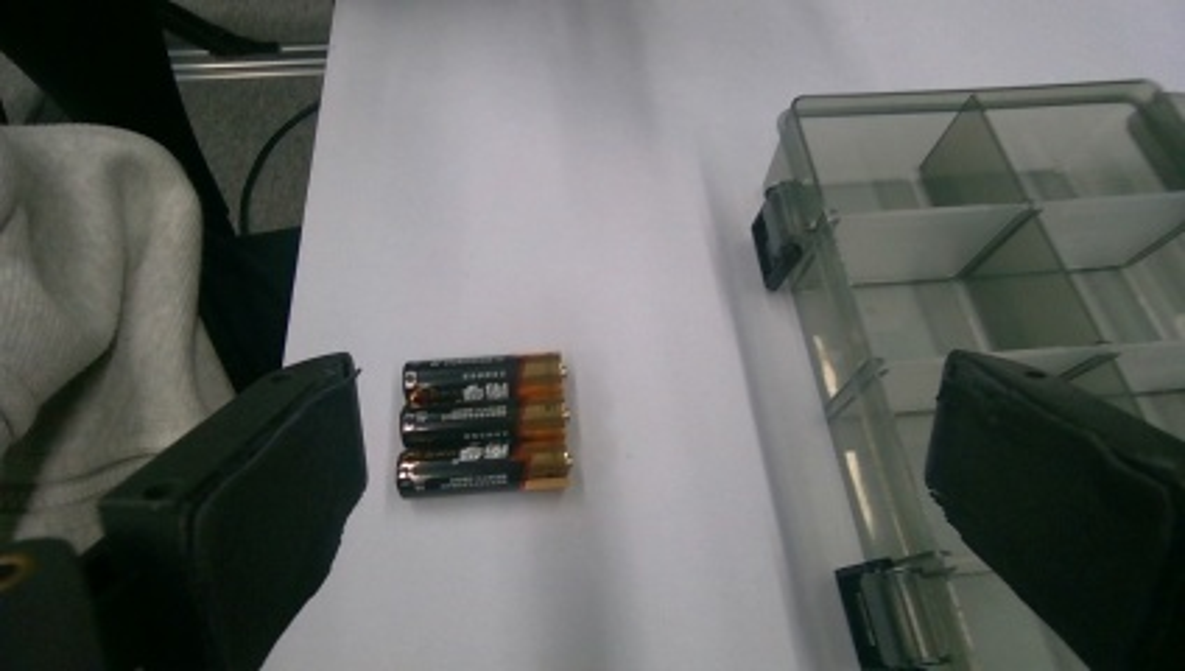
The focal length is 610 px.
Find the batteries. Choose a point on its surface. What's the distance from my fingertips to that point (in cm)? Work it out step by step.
Where the fingertips would meet: at (639, 371), depth: about 11.2 cm
Batteries: at (482, 423), depth: about 17.9 cm
Ahead = object depth - fingertip depth = 17.9 - 11.2 = 6.7 cm
Right of the fingertips: about -4.1 cm
Down from the fingertips: about 1.9 cm
Total distance = sqrt(ahead^2 + right^2 + down^2) = sqrt(6.7^2 + (-4.1)^2 + 1.9^2) = 8.1 cm
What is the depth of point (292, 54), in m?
1.156
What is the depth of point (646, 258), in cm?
22.2
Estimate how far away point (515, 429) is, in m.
0.180
